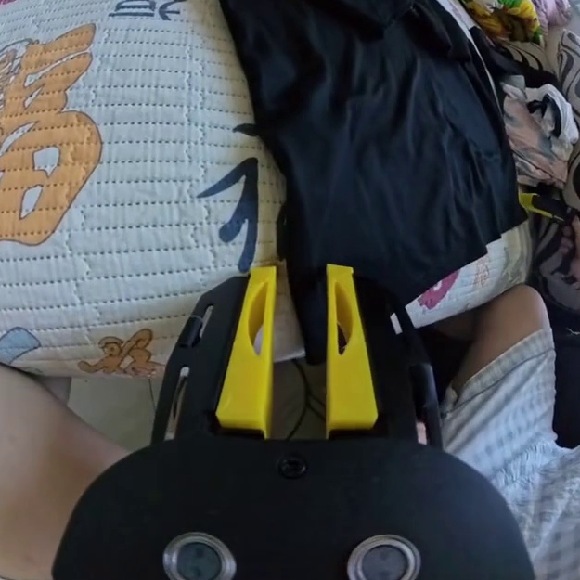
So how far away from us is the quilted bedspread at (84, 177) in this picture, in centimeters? 12.6
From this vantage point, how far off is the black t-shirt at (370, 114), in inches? 8.6
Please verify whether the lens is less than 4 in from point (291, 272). no
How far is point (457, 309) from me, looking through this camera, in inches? 14.2
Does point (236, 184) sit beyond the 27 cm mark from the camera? no
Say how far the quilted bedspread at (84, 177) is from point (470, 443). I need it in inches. 19.1
